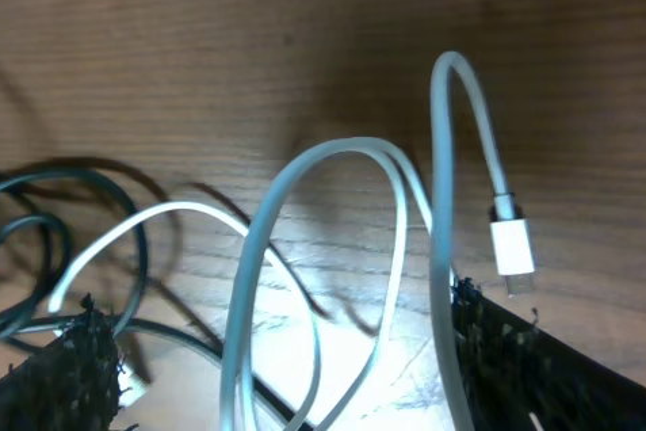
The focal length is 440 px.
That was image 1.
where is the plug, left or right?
right

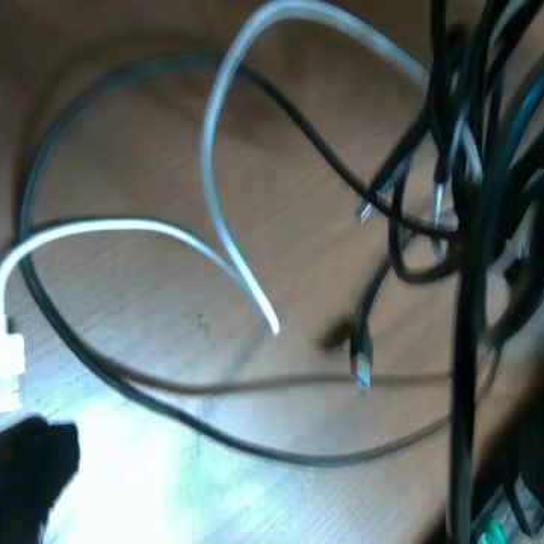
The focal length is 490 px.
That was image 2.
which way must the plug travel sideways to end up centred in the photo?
right

